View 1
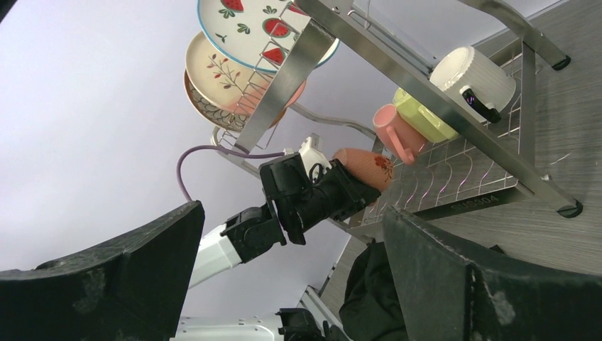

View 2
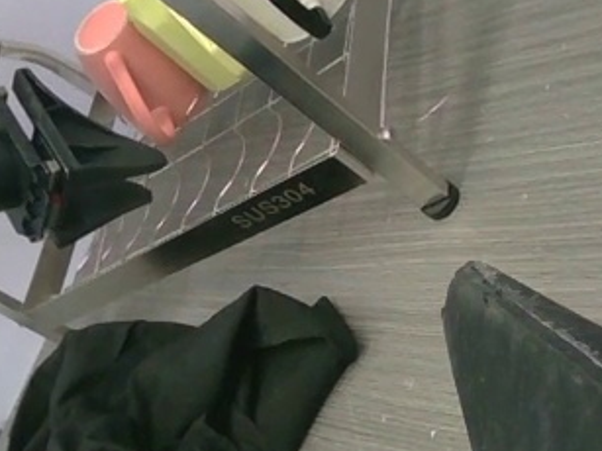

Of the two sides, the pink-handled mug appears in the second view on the left.
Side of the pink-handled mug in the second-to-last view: right.
